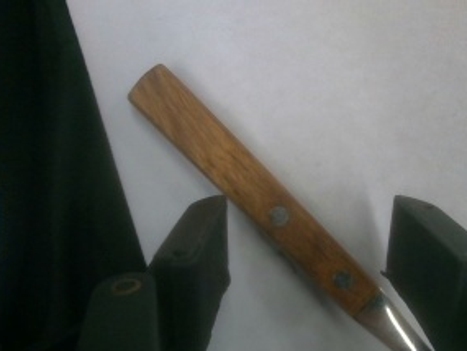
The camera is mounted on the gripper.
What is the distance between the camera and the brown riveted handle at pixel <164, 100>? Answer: Estimated at 0.111 meters.
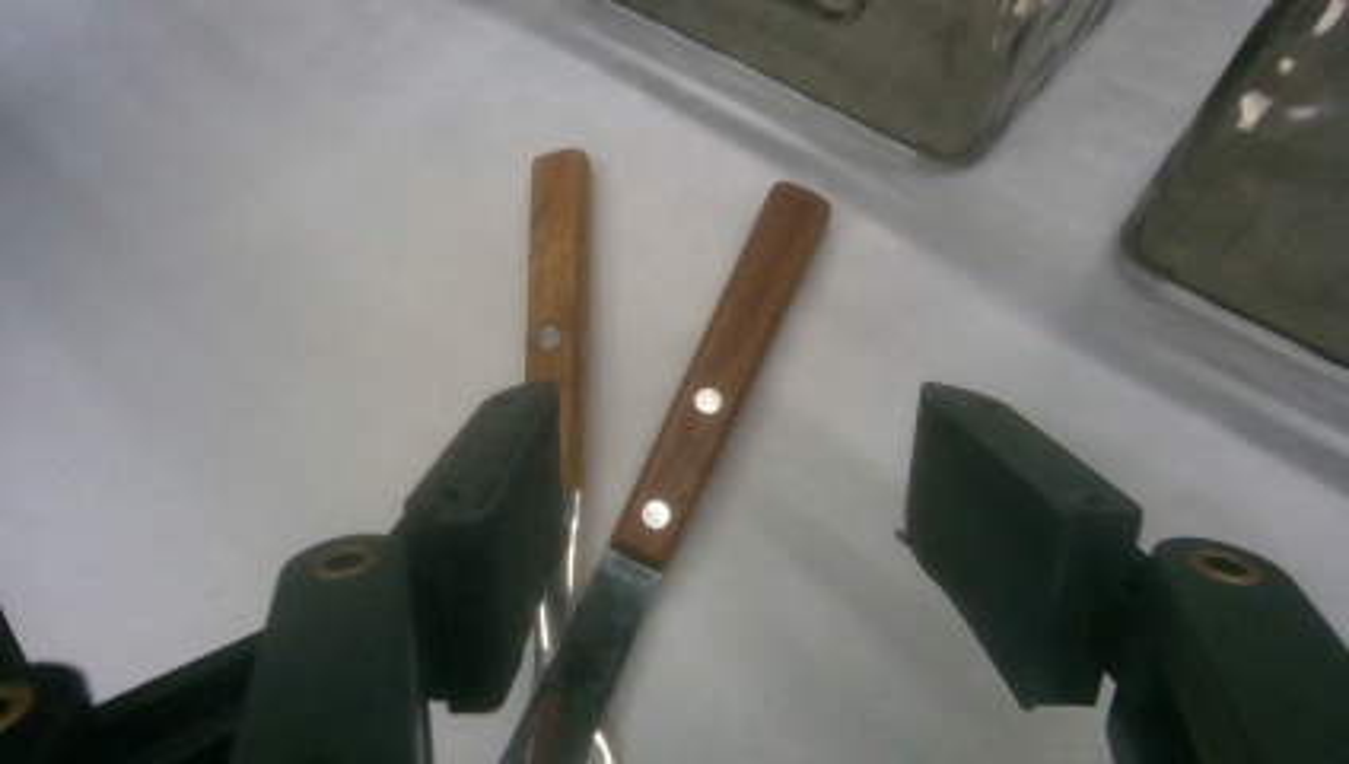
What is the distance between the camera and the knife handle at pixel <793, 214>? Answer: Estimated at 0.169 meters.
